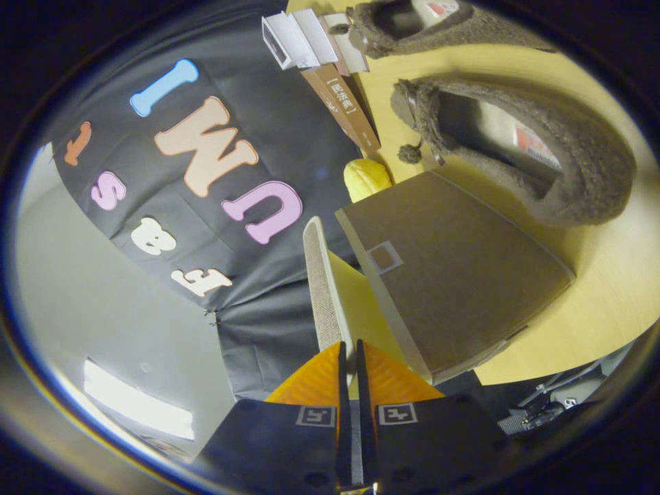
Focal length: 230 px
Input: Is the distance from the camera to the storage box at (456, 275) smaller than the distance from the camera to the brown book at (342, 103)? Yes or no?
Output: Yes
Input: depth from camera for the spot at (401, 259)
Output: 195mm
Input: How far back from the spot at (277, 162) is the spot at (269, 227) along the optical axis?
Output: 222mm
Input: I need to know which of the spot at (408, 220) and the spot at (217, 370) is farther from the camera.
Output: The spot at (217, 370)
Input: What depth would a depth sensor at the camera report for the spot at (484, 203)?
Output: 207mm
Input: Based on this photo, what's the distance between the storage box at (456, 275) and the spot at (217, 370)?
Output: 1645mm
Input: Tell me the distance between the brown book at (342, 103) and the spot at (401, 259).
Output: 389mm
